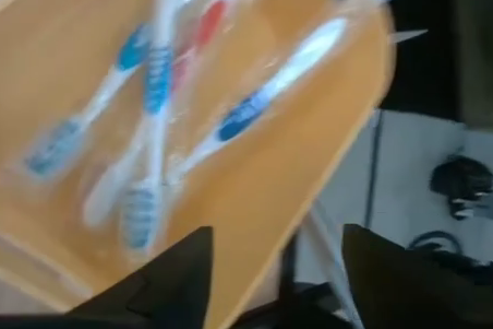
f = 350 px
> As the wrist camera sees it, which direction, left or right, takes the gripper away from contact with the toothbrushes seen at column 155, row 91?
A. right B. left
A
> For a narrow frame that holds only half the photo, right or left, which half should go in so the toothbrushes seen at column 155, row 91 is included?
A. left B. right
A
